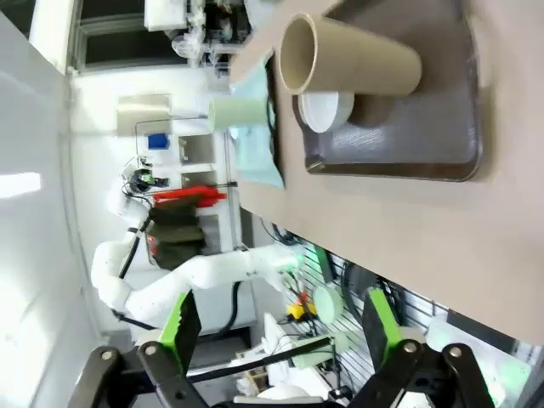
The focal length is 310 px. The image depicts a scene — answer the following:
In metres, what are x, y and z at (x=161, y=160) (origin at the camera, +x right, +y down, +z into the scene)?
(-1.571, -0.703, 4.001)

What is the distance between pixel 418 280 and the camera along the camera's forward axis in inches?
15.34

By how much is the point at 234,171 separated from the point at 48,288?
9.825 ft

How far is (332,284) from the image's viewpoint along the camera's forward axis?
2.962 ft

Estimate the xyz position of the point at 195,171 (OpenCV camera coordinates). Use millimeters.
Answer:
(-1138, -567, 4238)

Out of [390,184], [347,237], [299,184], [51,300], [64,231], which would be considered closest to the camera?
[390,184]

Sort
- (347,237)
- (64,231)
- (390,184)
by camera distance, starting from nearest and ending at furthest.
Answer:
(390,184) < (347,237) < (64,231)

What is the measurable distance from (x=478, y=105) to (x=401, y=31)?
160mm

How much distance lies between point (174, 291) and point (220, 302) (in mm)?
3743

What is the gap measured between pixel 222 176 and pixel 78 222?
2.210 meters

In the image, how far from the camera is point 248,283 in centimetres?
464.7

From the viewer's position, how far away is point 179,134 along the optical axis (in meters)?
4.015

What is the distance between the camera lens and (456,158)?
1.007 feet

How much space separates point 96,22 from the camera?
3.103m

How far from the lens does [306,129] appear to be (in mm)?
596

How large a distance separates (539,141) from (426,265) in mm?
221

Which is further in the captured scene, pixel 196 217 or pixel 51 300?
pixel 196 217

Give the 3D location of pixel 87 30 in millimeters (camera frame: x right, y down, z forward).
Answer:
(-2551, -2443, 3083)

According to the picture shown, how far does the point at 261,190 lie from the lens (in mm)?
968

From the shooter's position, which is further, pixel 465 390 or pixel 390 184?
pixel 390 184

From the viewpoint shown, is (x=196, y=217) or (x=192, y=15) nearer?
(x=192, y=15)

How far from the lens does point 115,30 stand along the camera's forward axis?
10.666 ft

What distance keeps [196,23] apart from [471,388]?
127.12 inches
